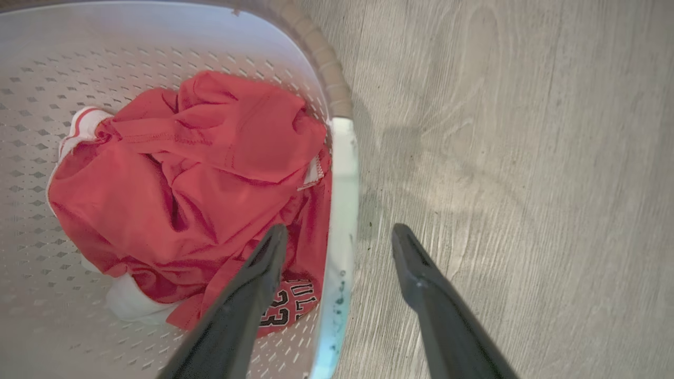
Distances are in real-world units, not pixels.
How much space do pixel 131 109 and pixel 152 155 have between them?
0.051 m

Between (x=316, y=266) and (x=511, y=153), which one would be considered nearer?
(x=316, y=266)

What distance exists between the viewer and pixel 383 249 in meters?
0.266

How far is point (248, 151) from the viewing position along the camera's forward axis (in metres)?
0.169

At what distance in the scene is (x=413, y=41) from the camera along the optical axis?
261 mm

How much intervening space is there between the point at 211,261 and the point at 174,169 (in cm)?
7.2

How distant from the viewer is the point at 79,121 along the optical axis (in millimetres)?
202

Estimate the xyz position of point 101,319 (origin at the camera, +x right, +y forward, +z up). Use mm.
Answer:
(-175, 187, -99)

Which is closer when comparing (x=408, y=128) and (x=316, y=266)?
(x=316, y=266)

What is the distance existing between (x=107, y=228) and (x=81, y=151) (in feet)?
0.250

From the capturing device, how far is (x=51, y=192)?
18.4 cm

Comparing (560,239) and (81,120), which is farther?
(560,239)

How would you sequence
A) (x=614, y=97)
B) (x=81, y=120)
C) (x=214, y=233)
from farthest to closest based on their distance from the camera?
(x=614, y=97) > (x=81, y=120) > (x=214, y=233)

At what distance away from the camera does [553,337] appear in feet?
0.813

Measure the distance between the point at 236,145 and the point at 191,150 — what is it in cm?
3.4

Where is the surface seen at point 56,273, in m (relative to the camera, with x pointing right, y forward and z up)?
(-0.213, 0.187, -0.066)

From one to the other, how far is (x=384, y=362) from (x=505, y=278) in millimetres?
151

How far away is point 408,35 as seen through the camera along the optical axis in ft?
0.857

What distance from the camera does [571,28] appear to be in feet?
0.814

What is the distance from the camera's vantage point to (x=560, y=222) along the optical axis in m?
0.250

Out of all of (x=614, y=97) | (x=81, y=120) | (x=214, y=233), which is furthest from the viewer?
(x=614, y=97)

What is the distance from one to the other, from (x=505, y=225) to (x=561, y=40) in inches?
7.72

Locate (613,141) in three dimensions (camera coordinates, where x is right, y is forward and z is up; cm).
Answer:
(28.0, 24.5, 4.6)
